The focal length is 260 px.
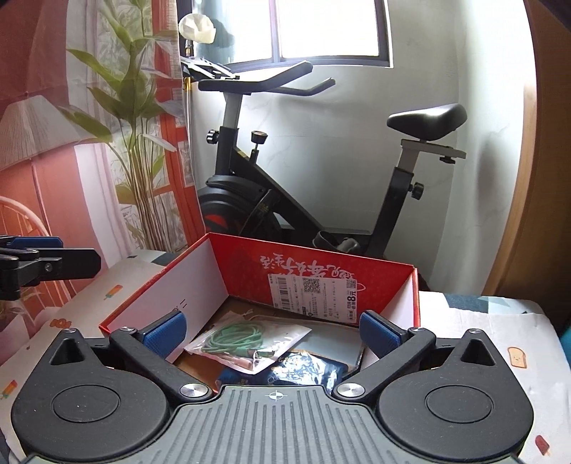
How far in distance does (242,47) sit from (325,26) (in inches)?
16.72

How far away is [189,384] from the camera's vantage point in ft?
0.194

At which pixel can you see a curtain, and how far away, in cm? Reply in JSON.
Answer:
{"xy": [89, 143], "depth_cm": 44.5}

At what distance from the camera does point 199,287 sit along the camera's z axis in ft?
1.244

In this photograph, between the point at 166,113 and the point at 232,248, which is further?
the point at 166,113

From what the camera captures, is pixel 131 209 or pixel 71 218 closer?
pixel 71 218

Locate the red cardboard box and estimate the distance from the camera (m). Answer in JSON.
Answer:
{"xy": [314, 261], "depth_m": 0.346}

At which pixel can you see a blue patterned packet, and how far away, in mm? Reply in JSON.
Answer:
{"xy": [307, 368], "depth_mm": 263}

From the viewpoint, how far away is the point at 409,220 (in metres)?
1.013

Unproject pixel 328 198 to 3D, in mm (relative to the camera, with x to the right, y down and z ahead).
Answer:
(239, -218, 1103)

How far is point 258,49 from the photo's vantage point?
1.016 metres

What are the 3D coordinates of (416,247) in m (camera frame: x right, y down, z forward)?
(0.635, -0.009, 1.056)

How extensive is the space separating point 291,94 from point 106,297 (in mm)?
904

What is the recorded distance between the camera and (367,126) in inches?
35.45

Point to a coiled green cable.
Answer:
(243, 339)

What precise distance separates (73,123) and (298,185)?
0.906 meters

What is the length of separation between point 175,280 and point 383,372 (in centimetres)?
31.8

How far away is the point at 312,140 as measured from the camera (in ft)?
3.308

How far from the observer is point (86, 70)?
14.40 inches

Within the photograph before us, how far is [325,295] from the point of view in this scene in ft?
1.183

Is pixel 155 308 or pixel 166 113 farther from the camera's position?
pixel 166 113
